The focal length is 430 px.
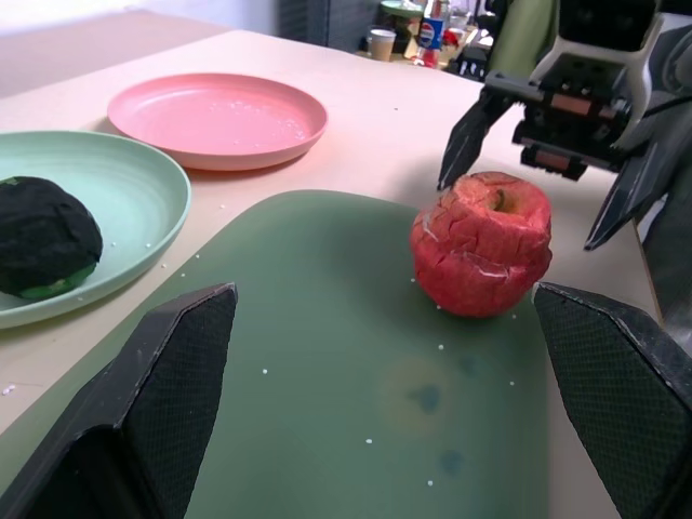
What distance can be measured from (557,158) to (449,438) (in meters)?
0.170

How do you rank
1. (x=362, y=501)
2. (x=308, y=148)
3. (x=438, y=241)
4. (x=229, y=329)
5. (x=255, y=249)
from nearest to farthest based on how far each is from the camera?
1. (x=229, y=329)
2. (x=362, y=501)
3. (x=438, y=241)
4. (x=255, y=249)
5. (x=308, y=148)

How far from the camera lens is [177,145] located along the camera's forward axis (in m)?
0.356

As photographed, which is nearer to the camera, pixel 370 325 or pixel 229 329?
pixel 229 329

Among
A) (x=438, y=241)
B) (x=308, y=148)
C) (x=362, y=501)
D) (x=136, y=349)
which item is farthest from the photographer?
(x=308, y=148)

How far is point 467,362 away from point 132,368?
0.182 m

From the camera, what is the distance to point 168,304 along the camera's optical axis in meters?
0.079

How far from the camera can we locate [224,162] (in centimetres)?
31.7

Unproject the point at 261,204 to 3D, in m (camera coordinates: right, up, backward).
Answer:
(-0.061, 0.040, -0.306)

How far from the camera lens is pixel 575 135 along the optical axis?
9.26 inches

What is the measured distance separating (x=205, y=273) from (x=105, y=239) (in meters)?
0.068

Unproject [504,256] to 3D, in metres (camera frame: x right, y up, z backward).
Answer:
(0.076, 0.002, -0.205)

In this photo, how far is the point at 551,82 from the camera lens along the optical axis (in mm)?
228

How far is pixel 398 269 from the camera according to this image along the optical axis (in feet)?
0.861

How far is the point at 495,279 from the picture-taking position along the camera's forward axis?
0.207 metres

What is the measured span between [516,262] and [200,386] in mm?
170

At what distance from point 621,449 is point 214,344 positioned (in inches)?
2.98

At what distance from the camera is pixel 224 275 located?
0.245 meters

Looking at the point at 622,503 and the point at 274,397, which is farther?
the point at 274,397

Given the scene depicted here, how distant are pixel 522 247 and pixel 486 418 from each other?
0.081m

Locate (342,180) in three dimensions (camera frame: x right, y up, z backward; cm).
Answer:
(-0.3, 6.7, -35.4)

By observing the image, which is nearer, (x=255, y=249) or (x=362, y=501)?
(x=362, y=501)

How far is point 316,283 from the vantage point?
0.247 m
